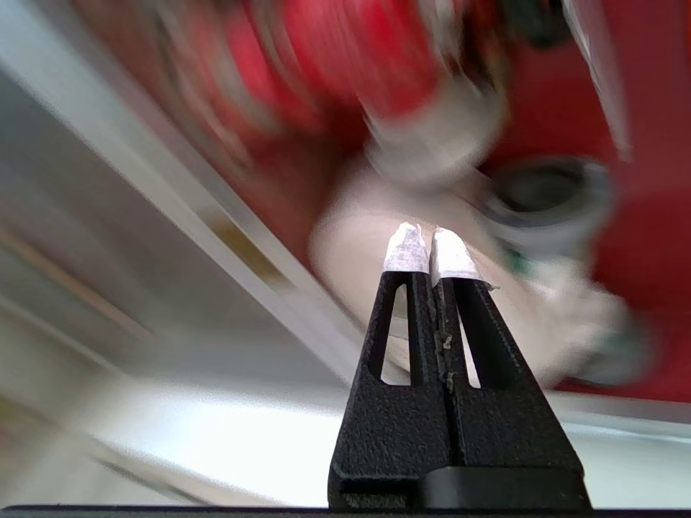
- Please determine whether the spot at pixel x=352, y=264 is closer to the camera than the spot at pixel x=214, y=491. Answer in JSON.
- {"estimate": true}
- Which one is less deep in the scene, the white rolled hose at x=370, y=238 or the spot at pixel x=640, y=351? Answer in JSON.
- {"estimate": "white rolled hose at x=370, y=238"}
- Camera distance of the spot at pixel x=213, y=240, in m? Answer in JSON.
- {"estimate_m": 0.422}
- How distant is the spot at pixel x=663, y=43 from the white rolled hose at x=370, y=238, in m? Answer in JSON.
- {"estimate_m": 0.262}
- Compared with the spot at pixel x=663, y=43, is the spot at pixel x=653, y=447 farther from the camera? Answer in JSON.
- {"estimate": true}
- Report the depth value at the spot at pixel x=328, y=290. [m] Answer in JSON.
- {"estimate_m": 0.477}
